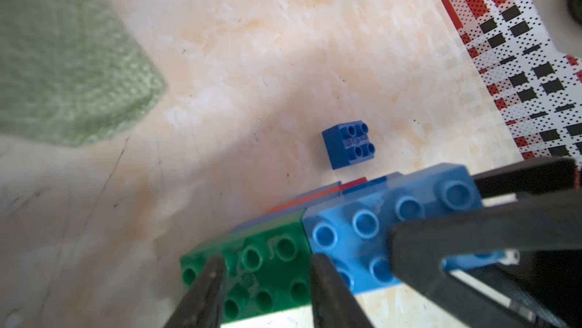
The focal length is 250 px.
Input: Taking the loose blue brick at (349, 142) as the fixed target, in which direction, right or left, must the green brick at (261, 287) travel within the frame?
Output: right
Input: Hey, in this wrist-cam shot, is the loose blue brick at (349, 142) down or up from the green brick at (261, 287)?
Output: up
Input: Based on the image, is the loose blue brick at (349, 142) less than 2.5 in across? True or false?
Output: true
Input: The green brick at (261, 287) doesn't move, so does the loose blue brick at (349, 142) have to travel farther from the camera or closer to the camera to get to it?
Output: closer
